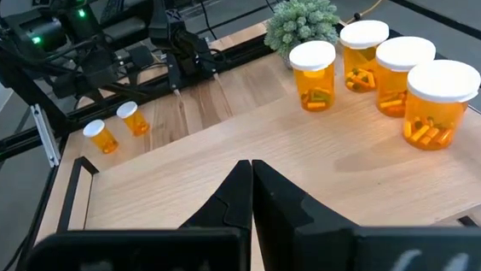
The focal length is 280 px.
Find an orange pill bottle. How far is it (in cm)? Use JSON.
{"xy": [443, 79], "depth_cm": 21.0}
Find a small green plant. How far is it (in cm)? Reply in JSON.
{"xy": [303, 21], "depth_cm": 53.4}
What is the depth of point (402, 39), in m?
0.257
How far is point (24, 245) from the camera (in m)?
0.497
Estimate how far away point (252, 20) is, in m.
2.859
